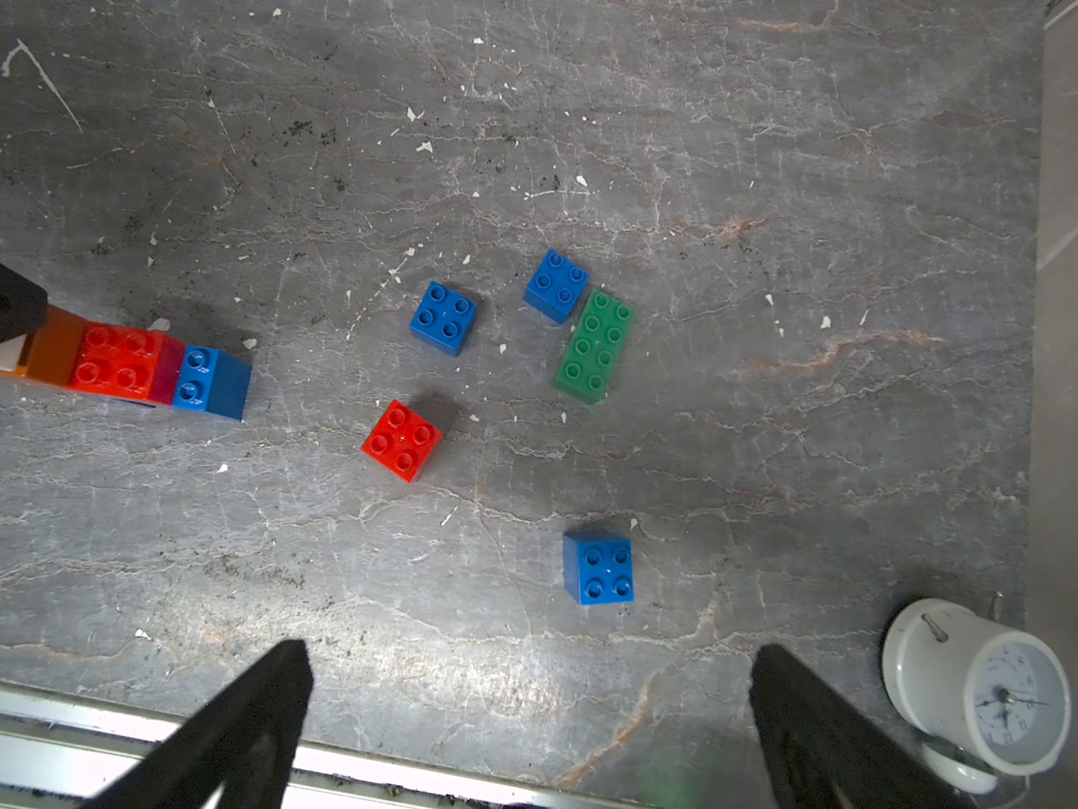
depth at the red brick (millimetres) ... 249
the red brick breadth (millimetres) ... 32
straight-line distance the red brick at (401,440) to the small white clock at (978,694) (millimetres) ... 362
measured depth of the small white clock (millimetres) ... 266
